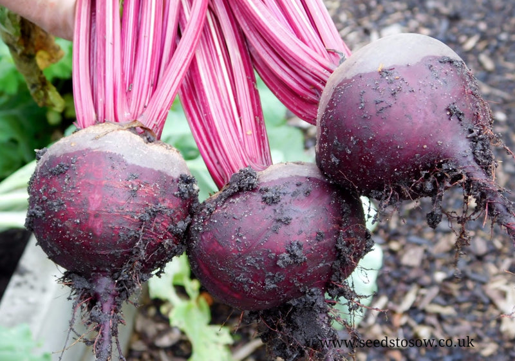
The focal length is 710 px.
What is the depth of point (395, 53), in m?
0.32
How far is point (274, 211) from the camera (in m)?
0.33
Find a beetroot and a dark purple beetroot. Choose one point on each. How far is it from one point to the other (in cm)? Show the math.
Beetroot: pixel (109, 215), depth ≈ 31.8 cm
Dark purple beetroot: pixel (276, 236), depth ≈ 32.3 cm
Offset in the image plane ≈ 7.6 cm
Depth offset = 32.3 - 31.8 = 0.5 cm
Straight-line distance = √(offset in the image plane² + depth offset²) = √(7.6² + 0.5²) = 7.6 cm
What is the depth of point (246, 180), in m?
0.33
